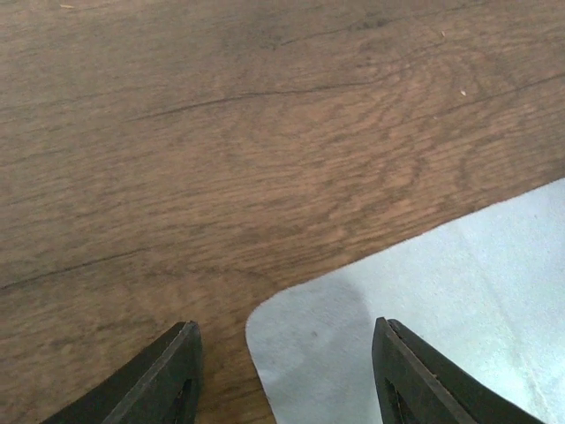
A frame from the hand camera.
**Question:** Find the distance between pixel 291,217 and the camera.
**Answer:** About 11.2 centimeters.

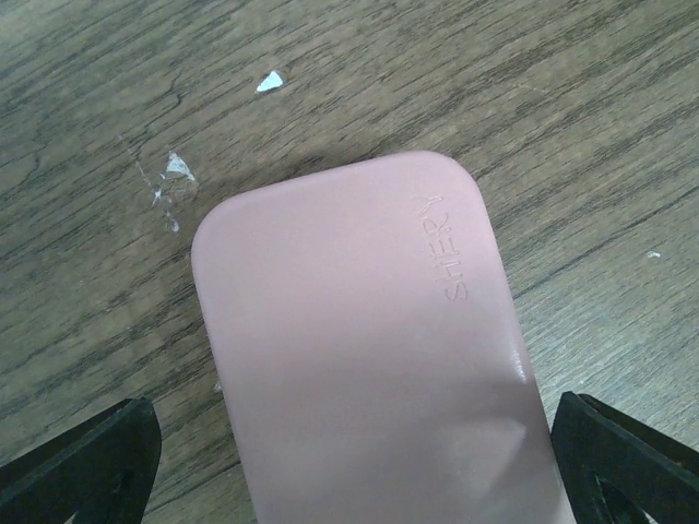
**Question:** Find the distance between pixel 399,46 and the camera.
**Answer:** About 12.9 centimeters.

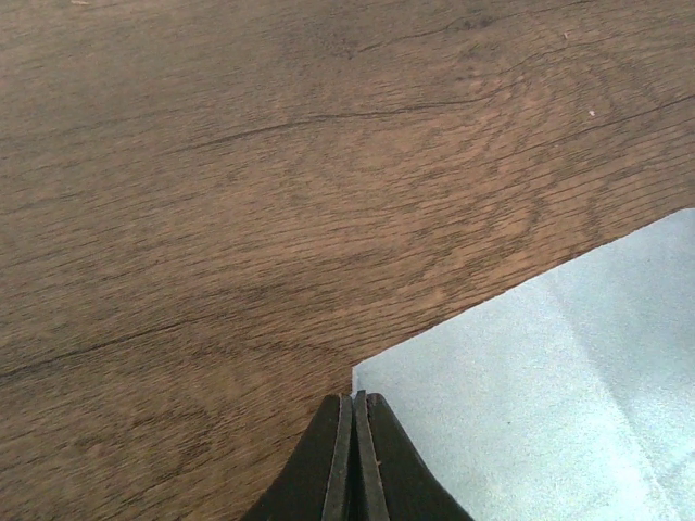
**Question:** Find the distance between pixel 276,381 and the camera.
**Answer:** About 10.0 centimeters.

